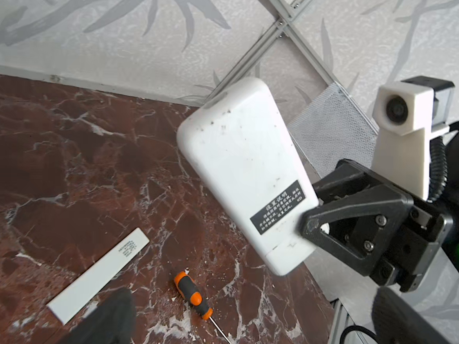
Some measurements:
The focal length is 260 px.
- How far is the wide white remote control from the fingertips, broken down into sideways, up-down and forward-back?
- left: 3mm, up: 12mm, forward: 64mm
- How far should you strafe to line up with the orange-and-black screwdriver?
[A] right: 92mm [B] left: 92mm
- [B]
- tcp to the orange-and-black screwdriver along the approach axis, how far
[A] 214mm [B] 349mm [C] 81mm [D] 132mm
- [A]
